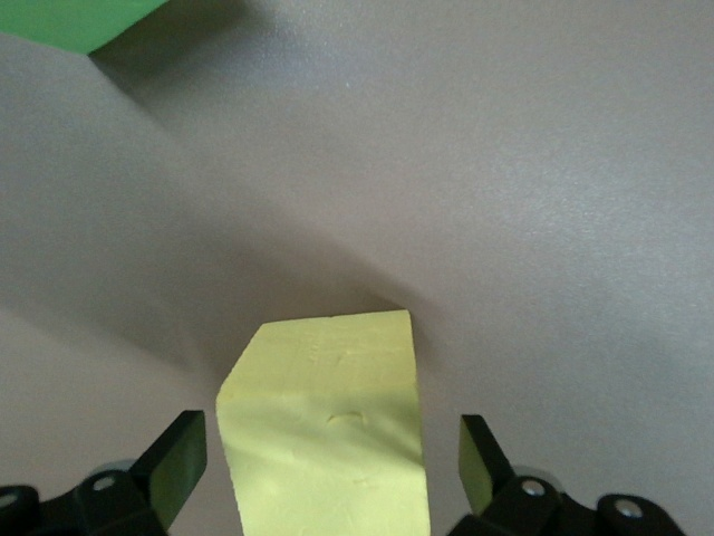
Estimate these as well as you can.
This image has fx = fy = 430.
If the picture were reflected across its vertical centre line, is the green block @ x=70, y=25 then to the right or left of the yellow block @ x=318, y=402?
right

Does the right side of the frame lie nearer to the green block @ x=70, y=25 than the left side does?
no

